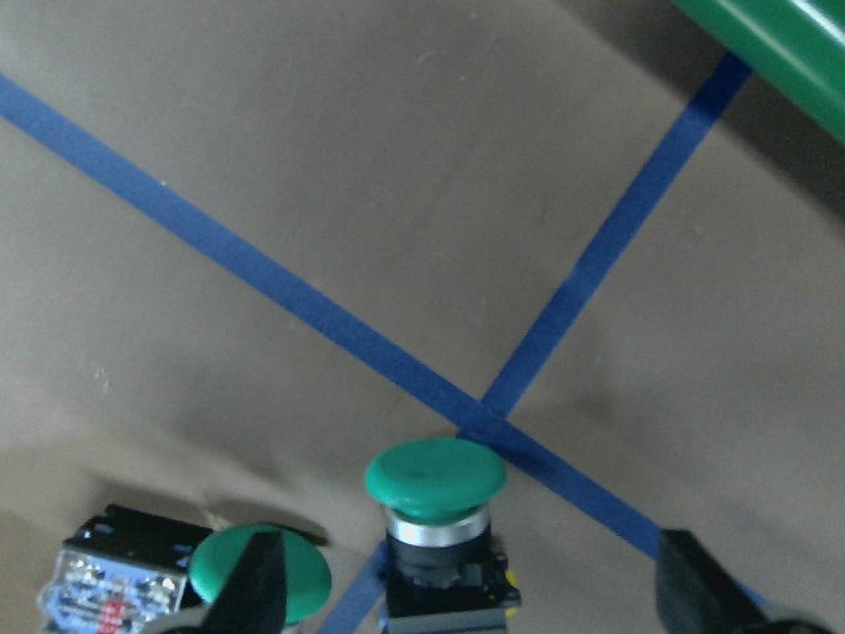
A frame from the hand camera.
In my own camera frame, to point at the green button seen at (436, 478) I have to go up.
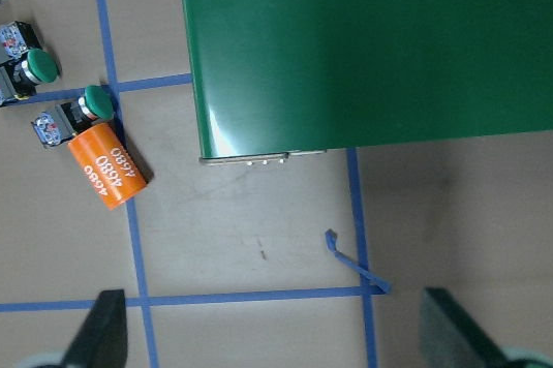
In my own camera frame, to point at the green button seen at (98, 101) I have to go up.
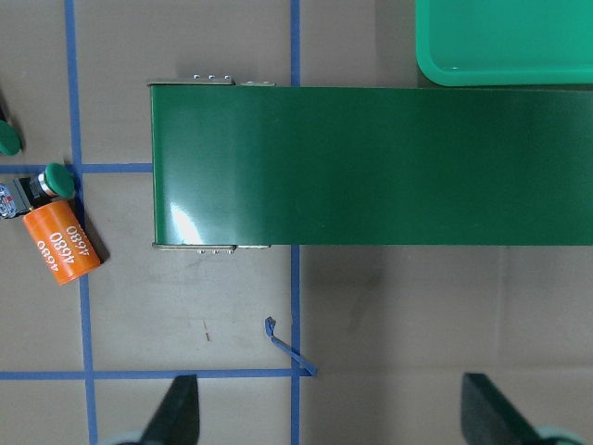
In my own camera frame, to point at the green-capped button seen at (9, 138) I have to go up.
